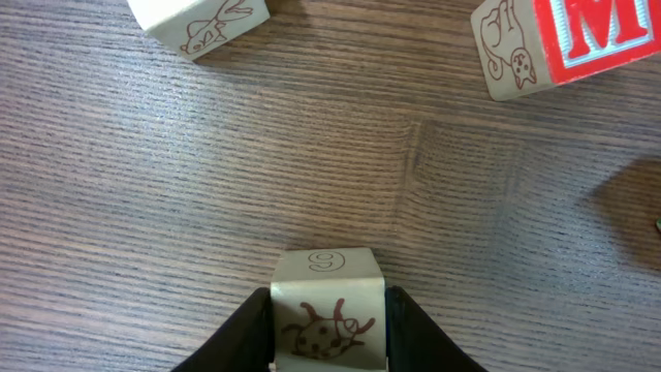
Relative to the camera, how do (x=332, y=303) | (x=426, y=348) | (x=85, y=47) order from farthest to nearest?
(x=85, y=47) → (x=332, y=303) → (x=426, y=348)

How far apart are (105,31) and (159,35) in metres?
0.041

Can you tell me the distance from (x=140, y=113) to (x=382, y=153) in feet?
0.274

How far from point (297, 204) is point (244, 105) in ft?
0.125

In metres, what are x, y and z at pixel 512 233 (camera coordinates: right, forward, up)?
(0.065, 0.120, -0.016)

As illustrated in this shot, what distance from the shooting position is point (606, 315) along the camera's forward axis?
123 millimetres

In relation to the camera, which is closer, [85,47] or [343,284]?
[343,284]

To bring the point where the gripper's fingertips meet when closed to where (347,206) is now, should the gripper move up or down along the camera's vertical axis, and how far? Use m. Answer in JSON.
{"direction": "up", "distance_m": 0.027}

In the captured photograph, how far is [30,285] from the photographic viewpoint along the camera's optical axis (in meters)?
0.118

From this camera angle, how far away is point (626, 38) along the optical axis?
8.2 cm

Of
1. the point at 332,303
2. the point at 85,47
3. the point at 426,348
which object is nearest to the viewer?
the point at 426,348

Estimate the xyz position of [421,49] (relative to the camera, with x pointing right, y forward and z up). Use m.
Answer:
(0.030, 0.112, 0.046)

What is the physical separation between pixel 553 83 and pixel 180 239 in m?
0.122

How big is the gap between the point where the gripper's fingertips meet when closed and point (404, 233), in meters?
0.040

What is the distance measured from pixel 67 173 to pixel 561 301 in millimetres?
183

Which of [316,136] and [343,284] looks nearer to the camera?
[343,284]

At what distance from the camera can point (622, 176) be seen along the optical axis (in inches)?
4.64

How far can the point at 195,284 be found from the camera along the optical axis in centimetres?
11.9

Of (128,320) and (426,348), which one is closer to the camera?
(426,348)

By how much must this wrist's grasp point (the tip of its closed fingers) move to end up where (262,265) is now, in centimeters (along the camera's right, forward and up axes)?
(-2.3, 2.4, 0.6)

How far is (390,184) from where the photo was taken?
0.384ft

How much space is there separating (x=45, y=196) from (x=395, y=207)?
0.399 feet

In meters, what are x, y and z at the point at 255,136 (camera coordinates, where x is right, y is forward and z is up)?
(-0.026, 0.115, 0.017)

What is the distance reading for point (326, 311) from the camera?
85mm

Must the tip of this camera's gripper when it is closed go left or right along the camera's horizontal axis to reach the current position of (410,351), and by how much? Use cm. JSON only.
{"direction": "right", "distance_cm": 1.7}

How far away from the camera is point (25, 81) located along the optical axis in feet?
0.367

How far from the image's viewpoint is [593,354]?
125mm
